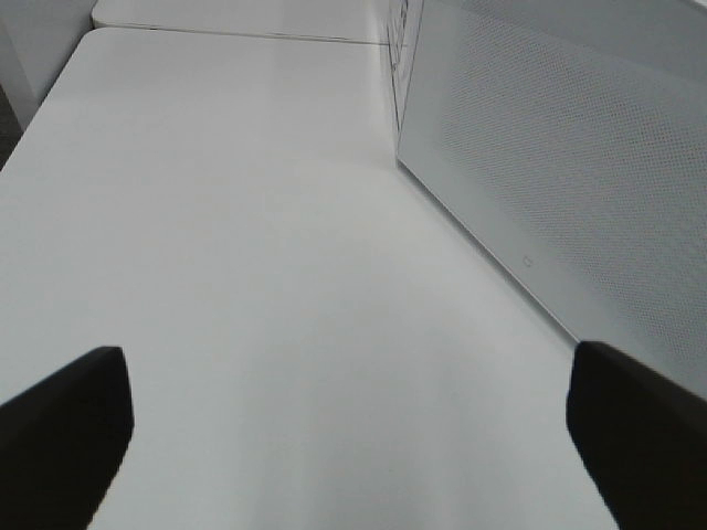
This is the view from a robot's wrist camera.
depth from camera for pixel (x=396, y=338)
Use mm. Around 395 mm.
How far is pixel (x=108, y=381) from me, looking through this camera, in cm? I'd estimate 10.9 cm.
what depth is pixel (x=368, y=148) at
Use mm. Approximately 536 mm.
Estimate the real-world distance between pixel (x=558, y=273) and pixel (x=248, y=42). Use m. About 0.459 m, straight-line.
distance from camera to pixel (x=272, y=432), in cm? Looks like 34.3 cm.
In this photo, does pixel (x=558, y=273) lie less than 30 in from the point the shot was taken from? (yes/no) yes
